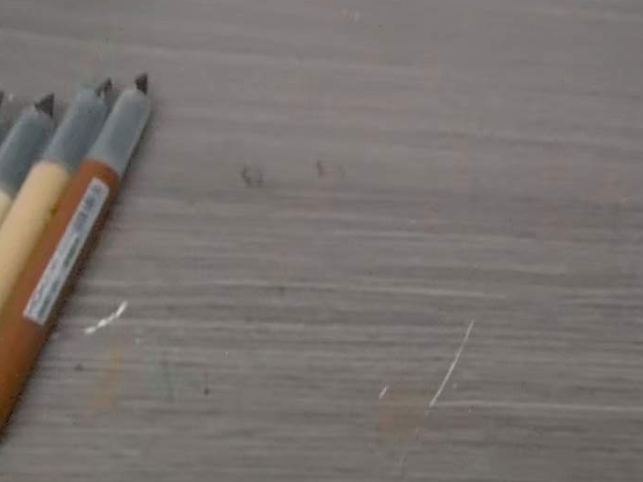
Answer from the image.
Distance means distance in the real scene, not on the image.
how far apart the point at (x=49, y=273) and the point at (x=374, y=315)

Just about 8.7 centimetres.

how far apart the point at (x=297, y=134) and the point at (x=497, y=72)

Just about 8.9 centimetres.

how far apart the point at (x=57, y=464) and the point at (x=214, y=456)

Just about 3.5 centimetres.

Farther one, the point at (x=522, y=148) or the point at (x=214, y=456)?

That would be the point at (x=522, y=148).

